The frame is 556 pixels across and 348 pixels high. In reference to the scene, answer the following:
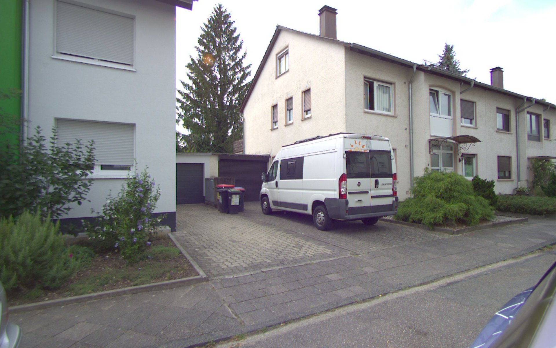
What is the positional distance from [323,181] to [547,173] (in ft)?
57.7

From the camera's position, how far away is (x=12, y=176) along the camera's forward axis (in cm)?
508

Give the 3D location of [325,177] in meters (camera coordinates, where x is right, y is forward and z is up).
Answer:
(1.37, 7.69, -0.17)

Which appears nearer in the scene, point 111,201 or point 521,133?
point 111,201

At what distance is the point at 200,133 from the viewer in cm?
2817

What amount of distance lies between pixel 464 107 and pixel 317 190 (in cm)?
1197

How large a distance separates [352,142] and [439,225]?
131 inches

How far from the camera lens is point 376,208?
300 inches

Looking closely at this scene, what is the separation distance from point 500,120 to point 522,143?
204 centimetres

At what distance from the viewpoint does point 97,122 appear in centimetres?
704

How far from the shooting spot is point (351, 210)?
284 inches

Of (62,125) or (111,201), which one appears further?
(62,125)

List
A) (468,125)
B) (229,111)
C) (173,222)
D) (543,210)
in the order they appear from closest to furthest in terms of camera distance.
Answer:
(173,222) → (543,210) → (468,125) → (229,111)

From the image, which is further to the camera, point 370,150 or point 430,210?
point 430,210

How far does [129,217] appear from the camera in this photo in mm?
4586

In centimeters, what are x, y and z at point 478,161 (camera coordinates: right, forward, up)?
(1109, 1562, 46)

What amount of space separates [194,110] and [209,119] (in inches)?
98.0

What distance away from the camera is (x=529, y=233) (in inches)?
293

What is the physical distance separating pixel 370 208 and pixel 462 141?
8918mm

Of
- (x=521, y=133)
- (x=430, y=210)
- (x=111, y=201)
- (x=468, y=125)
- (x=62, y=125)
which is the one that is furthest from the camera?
(x=521, y=133)

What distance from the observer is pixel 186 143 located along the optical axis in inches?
1181

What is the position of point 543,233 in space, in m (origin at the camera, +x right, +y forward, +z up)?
(7.09, 7.56, -1.57)

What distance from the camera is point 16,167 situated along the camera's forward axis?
4.64 metres
